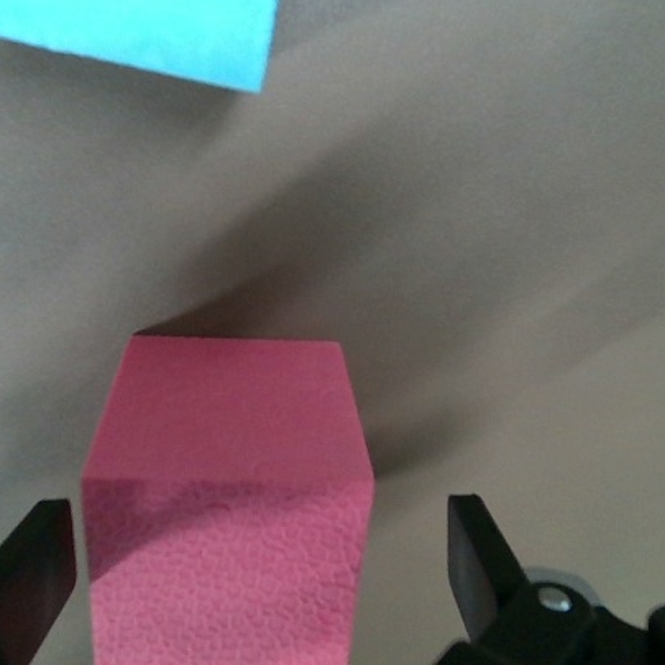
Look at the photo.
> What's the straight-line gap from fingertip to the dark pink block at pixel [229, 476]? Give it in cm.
3.9cm
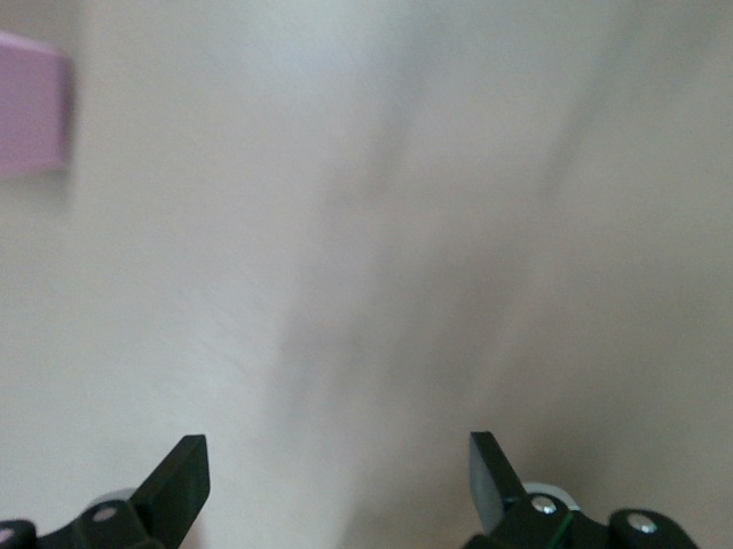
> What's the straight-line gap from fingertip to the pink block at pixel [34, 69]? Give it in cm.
22.5cm
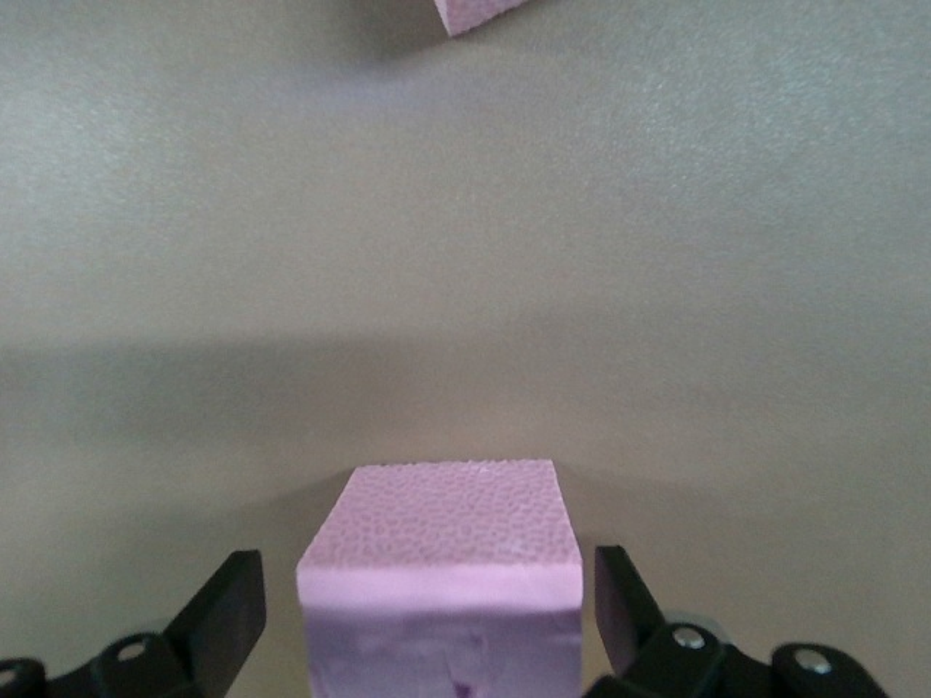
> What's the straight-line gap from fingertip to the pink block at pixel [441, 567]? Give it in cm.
5.0cm
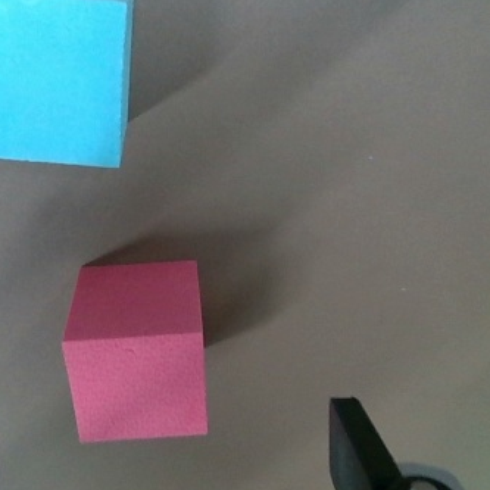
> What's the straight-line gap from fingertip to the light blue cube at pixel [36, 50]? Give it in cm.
12.1cm
